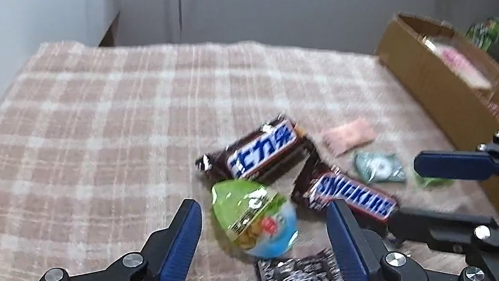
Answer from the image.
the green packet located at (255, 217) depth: 5.4 inches
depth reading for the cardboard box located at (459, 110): 8.7 inches
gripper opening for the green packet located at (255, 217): 2.0 inches
